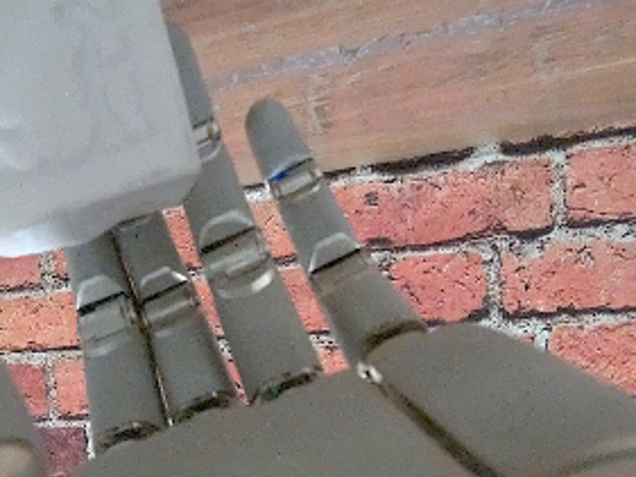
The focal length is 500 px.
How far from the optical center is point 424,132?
0.427 meters

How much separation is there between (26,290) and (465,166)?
1.474 ft

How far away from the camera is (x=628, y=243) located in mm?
530

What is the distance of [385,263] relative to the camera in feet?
1.691

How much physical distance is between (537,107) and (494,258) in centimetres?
14.5

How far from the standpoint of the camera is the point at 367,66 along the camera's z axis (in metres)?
0.268

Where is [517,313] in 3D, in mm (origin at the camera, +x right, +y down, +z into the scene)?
(163, 64, 520)

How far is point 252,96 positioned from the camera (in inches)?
10.55

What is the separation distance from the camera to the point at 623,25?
0.291m

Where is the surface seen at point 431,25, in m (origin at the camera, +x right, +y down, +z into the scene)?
(0.040, -0.078, 0.238)

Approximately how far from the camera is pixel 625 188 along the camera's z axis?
0.531 metres

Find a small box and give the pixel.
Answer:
(32, 68)

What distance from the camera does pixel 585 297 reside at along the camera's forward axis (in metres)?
0.525

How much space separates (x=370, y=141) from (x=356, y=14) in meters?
0.214

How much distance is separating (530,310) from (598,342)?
5.7cm

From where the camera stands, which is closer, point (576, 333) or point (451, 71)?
point (451, 71)
